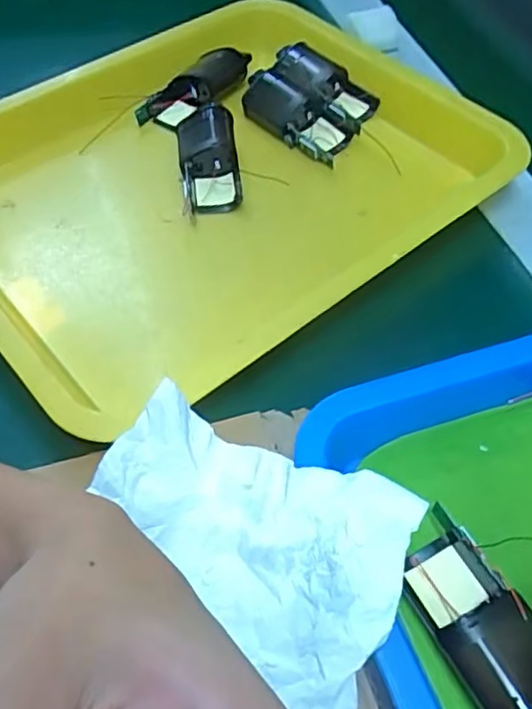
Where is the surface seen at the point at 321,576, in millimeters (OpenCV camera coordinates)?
(21, 86, 244)

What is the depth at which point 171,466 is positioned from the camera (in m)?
0.274

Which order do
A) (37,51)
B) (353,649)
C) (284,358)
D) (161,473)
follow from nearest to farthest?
(353,649) → (161,473) → (284,358) → (37,51)

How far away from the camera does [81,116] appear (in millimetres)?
432

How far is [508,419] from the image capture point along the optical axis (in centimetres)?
31.5

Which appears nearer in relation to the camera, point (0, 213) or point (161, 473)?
point (161, 473)

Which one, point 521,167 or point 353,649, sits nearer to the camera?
point 353,649

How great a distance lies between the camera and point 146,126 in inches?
17.54

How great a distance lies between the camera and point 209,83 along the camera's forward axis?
0.463 meters

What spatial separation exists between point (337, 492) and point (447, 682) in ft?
0.269

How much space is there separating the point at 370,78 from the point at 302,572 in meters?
0.360

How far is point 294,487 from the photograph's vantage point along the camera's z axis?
10.28 inches

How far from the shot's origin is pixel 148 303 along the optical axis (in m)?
0.354

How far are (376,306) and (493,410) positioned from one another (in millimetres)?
95

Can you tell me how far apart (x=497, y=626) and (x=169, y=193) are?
294 mm

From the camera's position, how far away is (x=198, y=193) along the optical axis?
1.332ft

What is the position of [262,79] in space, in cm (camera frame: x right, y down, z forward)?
(-0.3, -18.8, 44.0)

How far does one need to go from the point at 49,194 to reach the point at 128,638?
0.338 meters

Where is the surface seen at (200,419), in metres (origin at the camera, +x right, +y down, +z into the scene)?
(-0.030, 0.030, 0.286)

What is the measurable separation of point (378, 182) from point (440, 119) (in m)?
0.060

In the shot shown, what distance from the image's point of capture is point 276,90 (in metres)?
0.440

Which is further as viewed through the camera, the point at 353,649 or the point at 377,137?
the point at 377,137

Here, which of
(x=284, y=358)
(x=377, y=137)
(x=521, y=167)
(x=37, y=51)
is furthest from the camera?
(x=37, y=51)
